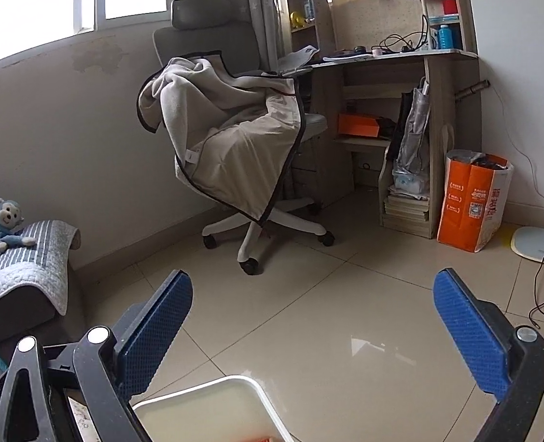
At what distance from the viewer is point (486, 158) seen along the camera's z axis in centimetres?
89.7

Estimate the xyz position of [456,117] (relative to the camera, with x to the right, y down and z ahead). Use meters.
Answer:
(0.759, -0.421, 1.007)

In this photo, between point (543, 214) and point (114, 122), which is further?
point (114, 122)

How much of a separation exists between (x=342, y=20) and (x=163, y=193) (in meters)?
1.30

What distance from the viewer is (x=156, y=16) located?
1.06m

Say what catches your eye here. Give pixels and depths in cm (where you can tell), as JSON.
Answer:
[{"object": "draped office chair", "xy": [237, 136], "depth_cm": 85.0}, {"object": "orange bag", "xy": [474, 203], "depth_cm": 82.6}, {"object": "desk", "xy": [392, 68]}]

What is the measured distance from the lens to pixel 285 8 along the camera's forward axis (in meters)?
1.36

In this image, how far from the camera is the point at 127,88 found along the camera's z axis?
3.620ft

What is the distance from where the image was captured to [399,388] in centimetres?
55.3

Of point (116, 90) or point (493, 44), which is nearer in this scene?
point (493, 44)

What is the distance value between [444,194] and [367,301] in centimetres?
50.2

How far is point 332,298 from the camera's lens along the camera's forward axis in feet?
2.91

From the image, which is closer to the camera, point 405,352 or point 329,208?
point 405,352

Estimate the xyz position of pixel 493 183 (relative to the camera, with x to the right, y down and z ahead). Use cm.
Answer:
(70.5, -10.7, 76.0)

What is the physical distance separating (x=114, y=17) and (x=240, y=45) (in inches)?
24.70

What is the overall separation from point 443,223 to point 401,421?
2.391 ft

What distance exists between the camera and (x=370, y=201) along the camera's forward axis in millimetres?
1446

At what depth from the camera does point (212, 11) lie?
1.11 metres
